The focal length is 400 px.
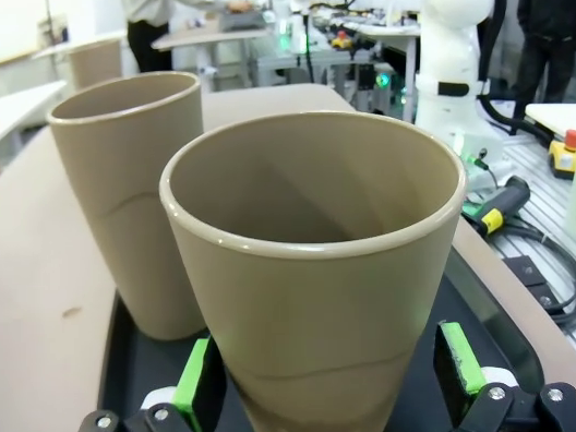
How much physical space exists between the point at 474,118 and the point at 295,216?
62.5 cm

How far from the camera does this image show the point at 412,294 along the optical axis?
9.2 centimetres

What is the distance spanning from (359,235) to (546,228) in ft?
1.88

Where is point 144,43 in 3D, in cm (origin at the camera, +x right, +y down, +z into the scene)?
(-81.4, -96.1, 198.7)

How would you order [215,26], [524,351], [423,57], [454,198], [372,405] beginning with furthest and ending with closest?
[215,26] → [423,57] → [524,351] → [372,405] → [454,198]

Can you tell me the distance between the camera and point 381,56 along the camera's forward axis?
8.376 feet

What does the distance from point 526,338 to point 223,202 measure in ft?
0.68

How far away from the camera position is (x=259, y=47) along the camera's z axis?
2.11m

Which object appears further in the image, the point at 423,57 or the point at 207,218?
the point at 423,57

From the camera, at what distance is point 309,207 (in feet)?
0.52

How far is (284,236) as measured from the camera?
163 mm

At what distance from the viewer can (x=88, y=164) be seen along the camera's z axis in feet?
0.56

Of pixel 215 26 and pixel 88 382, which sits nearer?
pixel 88 382

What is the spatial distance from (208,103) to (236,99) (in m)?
0.05

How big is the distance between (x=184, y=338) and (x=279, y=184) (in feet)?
0.50

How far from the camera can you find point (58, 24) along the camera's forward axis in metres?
3.14

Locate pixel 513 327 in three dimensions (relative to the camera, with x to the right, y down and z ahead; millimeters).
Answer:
(147, 75, 225)

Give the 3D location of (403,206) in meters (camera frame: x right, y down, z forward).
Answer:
(0.041, -0.003, 0.139)

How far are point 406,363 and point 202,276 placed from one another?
7.3 centimetres

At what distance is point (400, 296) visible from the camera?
89mm

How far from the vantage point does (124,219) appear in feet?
0.63

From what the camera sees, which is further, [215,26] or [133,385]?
[215,26]

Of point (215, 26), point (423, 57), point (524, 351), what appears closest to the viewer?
point (524, 351)
